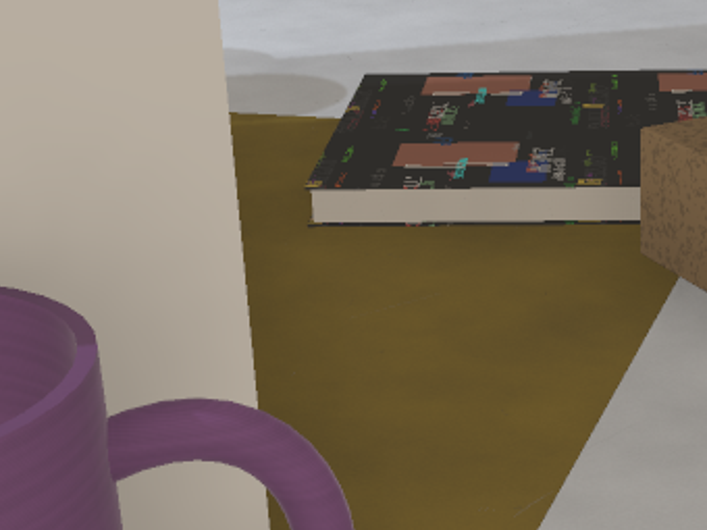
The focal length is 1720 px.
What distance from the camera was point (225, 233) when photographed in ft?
1.004

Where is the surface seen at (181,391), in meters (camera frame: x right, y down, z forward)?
(-0.031, 0.023, 0.315)

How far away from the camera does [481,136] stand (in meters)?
0.624

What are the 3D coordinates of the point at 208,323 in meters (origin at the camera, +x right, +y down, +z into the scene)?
(-0.026, 0.011, 0.311)

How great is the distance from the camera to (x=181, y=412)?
10.47 inches

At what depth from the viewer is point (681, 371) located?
45.7 centimetres

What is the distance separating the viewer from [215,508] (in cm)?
32.4

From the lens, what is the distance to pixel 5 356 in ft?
0.956

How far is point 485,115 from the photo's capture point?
0.650 metres

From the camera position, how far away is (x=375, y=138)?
629 mm

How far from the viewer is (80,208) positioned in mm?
301
